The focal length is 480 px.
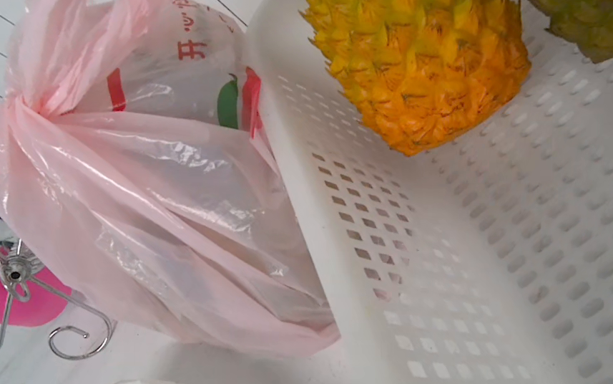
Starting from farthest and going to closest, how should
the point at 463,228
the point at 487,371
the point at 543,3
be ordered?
1. the point at 463,228
2. the point at 543,3
3. the point at 487,371

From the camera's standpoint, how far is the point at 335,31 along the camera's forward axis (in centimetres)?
25.1

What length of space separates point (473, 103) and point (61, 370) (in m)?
0.554

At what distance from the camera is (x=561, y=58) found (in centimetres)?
28.0

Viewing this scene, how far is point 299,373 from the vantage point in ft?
1.067

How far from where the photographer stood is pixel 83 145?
24.3cm

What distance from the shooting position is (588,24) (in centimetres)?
21.3

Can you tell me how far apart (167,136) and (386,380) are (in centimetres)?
15.9

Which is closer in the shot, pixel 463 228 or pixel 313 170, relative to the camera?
pixel 313 170

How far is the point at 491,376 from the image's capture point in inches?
7.50

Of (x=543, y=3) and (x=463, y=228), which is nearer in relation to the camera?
(x=543, y=3)

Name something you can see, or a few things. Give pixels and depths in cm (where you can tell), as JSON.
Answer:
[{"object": "wire stand", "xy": [13, 270]}, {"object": "yellow pineapple", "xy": [407, 37], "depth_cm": 22.8}, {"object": "pink bag", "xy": [141, 210], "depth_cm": 24.0}]

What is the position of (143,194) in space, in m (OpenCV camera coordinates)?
(-0.079, 0.002, 0.242)

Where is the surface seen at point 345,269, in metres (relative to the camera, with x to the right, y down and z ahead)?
(0.016, 0.030, 0.196)

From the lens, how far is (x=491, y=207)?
27.2 cm

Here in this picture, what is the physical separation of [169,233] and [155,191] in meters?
0.021

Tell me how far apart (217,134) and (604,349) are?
0.692ft

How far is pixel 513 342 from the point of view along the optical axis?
217mm
